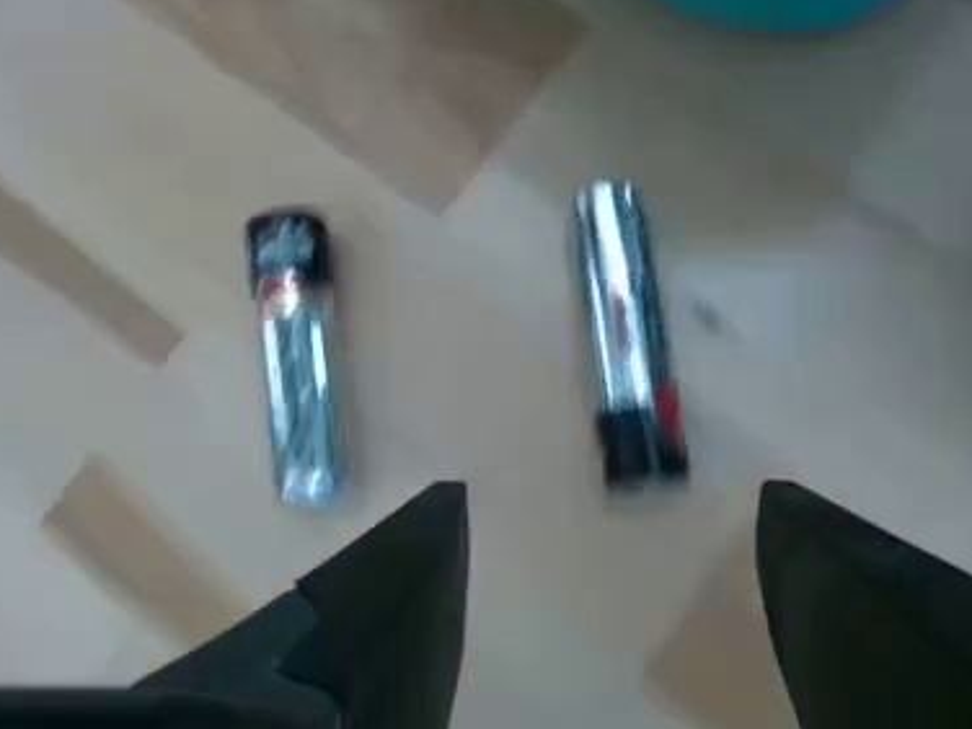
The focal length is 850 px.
Suppose a robot drags the silvery battery at x=288, y=239 a little to the left. Relative to the image, is that away from the centre or toward the centre?
away from the centre

Is it untrue that the silver-and-black battery at x=637, y=414 is not left of the silvery battery at x=288, y=239?
no

For the silver-and-black battery at x=637, y=414 to be kept by the crop, which half of the frame should be trimmed off, right or left?
left

